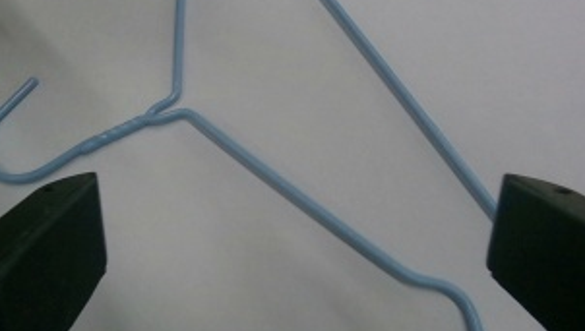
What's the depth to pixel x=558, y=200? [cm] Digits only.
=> 8.4
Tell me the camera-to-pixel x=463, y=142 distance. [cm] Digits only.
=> 20.3
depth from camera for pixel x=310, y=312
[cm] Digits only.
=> 16.9
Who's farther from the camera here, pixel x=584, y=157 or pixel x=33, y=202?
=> pixel x=584, y=157
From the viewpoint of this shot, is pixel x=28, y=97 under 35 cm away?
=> yes
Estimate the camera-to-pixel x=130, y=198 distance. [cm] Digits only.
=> 18.7
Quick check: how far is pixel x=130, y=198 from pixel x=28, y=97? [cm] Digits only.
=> 8.3
